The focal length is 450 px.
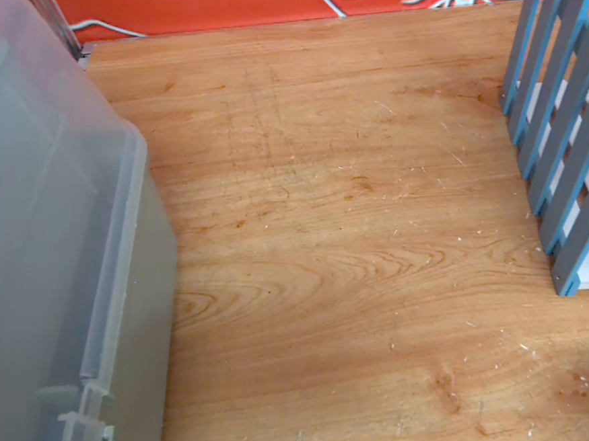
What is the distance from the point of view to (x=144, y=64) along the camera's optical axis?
0.537m

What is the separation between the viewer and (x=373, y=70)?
485 mm

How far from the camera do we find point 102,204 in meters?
0.279

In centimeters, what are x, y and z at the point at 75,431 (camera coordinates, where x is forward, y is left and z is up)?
(20.0, 8.7, -8.1)

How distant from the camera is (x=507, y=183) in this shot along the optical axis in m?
0.381

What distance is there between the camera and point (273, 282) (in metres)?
0.364

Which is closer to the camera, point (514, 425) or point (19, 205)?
point (19, 205)

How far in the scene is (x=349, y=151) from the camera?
1.402 ft

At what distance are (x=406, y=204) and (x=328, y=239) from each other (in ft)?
0.245

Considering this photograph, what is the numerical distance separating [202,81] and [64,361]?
345 millimetres

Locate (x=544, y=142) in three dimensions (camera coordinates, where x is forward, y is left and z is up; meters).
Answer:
(0.359, -0.214, 0.062)

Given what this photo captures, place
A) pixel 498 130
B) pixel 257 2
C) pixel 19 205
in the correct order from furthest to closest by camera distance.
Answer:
pixel 257 2 → pixel 498 130 → pixel 19 205

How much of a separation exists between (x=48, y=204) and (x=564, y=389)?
0.329 metres

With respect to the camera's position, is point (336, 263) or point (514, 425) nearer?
point (514, 425)

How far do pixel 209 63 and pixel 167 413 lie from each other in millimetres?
352

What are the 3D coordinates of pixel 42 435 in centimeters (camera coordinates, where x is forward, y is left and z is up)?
(21.6, 10.8, -8.9)

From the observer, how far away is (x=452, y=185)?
1.278 ft

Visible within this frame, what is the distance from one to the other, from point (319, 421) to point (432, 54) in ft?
1.235

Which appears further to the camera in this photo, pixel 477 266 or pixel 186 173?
pixel 186 173

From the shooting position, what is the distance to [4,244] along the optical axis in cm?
21.7

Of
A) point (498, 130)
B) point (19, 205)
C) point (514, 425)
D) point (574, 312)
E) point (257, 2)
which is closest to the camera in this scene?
point (19, 205)

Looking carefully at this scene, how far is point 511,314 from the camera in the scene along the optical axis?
31.8cm

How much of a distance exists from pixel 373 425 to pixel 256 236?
0.171 m
